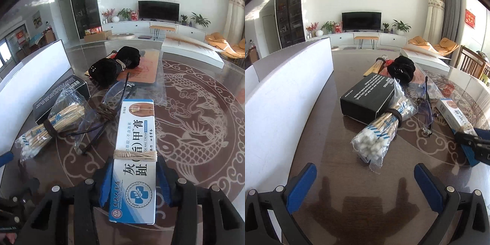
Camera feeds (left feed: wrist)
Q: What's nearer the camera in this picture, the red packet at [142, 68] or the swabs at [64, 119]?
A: The swabs, it seems.
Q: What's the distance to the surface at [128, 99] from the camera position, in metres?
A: It's roughly 0.146 metres from the lens.
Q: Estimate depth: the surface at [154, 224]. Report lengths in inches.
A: Somewhere near 3.2 inches.
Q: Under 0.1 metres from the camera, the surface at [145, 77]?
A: no
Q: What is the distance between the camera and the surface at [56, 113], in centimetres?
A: The depth is 14.5 centimetres.
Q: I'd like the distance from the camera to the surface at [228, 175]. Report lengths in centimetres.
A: About 9.0 centimetres.
